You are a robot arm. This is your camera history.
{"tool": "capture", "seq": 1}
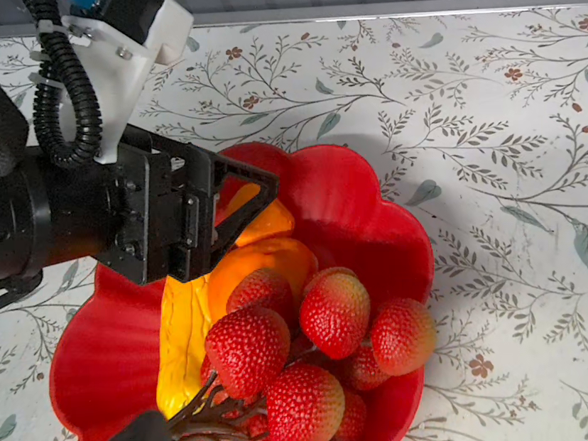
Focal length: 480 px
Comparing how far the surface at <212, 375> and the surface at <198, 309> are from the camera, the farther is the surface at <198, 309>.
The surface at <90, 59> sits 25.5cm from the camera.
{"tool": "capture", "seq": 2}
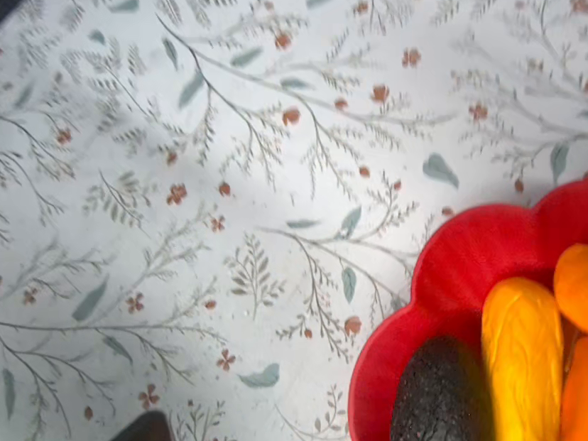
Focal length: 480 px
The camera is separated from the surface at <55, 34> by 51.3cm.
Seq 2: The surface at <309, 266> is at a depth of 35.1cm.
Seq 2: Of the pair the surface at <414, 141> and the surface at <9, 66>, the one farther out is the surface at <9, 66>.
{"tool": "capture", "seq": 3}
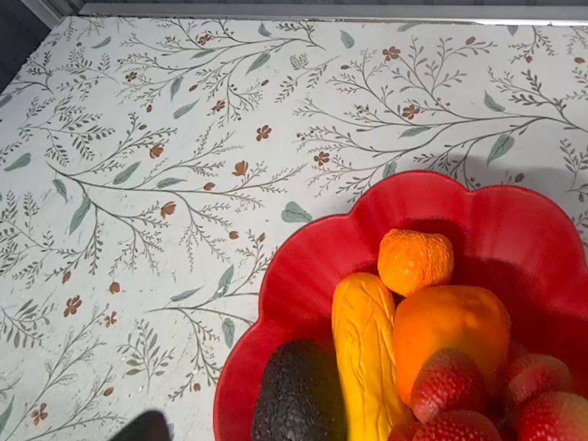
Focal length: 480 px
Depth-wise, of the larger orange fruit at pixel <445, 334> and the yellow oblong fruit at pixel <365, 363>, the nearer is the larger orange fruit.
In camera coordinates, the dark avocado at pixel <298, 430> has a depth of 28.4cm.
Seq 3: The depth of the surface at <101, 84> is 61.7cm.
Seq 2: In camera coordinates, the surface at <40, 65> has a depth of 50.5cm.
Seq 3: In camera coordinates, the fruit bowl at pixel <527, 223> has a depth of 29.2cm.
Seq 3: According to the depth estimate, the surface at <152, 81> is 58.4cm from the camera.
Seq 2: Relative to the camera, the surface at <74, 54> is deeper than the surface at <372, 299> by 16.8cm.
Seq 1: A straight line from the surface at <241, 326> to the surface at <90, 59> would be 14.1cm long.
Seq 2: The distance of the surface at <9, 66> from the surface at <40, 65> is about 3.3cm.
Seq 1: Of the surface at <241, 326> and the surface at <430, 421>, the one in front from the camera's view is the surface at <241, 326>.
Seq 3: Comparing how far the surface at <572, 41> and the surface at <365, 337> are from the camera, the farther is the surface at <572, 41>.
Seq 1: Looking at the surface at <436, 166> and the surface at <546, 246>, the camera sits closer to the surface at <546, 246>.
